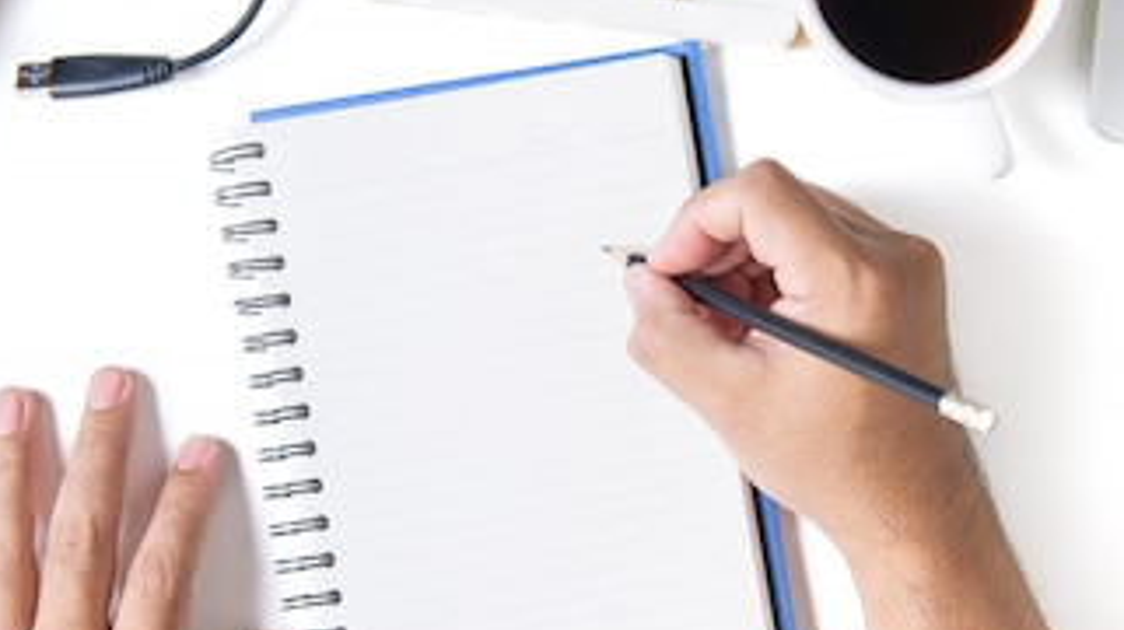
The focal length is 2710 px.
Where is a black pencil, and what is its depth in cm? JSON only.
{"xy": [828, 348], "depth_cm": 81.2}
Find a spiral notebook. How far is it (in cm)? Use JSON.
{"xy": [491, 404], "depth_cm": 88.3}
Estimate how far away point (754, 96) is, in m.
0.877
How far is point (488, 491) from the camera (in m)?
0.884
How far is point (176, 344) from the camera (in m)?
0.891
